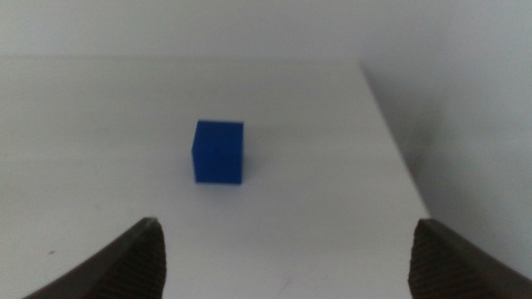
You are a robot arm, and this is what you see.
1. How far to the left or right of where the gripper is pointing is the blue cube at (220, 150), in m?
left: 0.057
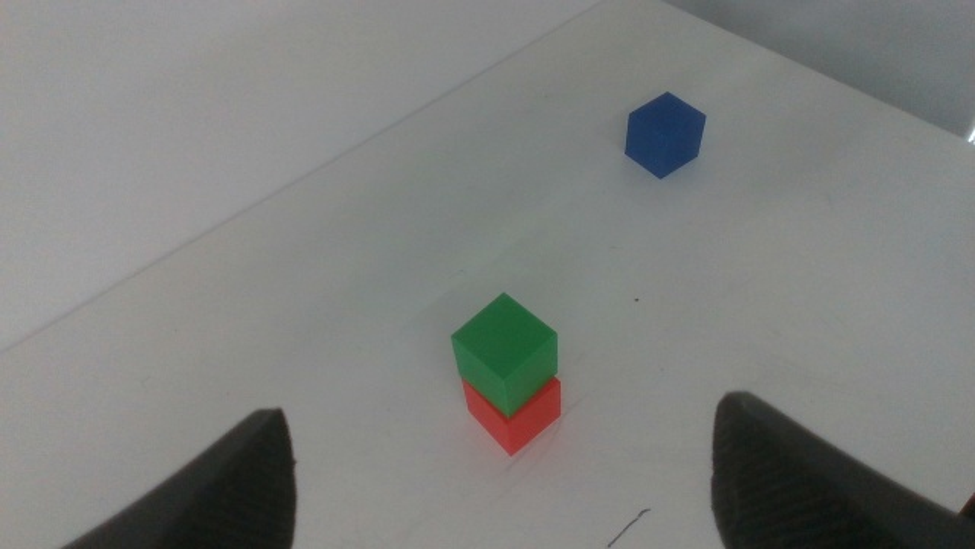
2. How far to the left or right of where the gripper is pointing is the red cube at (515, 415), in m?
right: 0.017
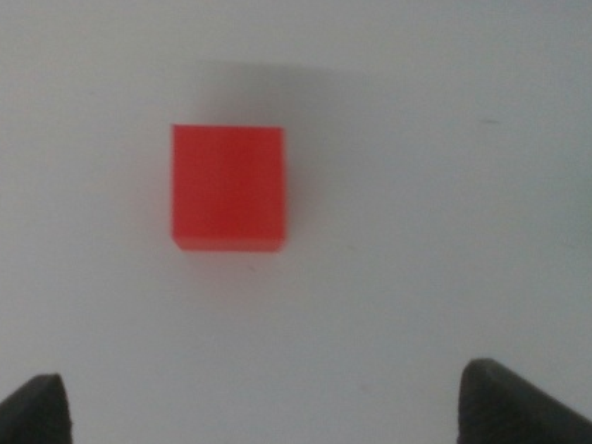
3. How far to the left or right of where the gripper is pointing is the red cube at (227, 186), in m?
left: 0.013
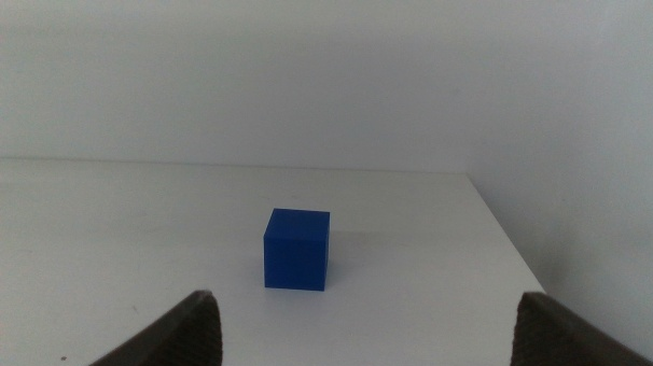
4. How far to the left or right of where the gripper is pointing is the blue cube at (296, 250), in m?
left: 0.047
